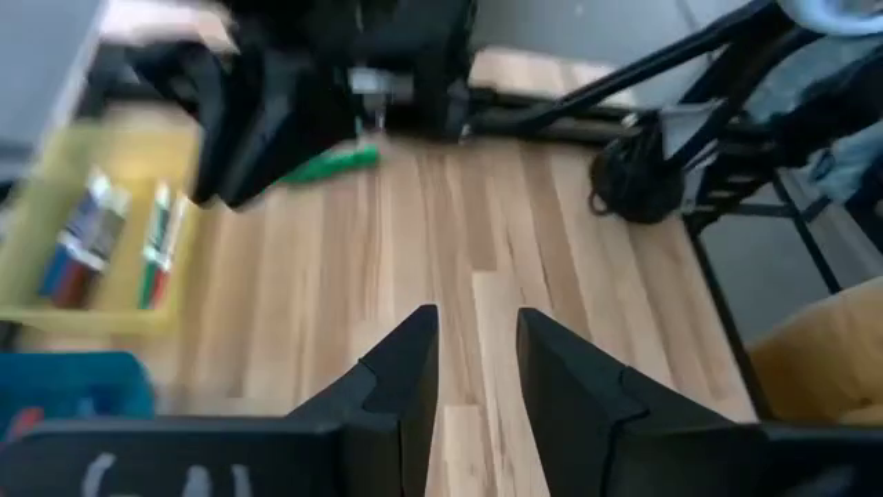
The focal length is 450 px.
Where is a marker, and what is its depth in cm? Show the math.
Location: (84, 216)
Opposite edges: (44, 296), (104, 175)
Size in pixels = √((104 - 44)² + (296 - 175)²) = 135 px
Physical size ≈ 13.1 cm
Distance from the camera = focal length · physical size / size in pixels = 450 · 13.1 / 135 = 43.7 cm
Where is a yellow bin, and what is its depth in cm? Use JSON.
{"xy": [142, 156], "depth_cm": 45.0}
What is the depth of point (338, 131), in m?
0.252
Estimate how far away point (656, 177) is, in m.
0.598
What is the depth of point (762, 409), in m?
0.506
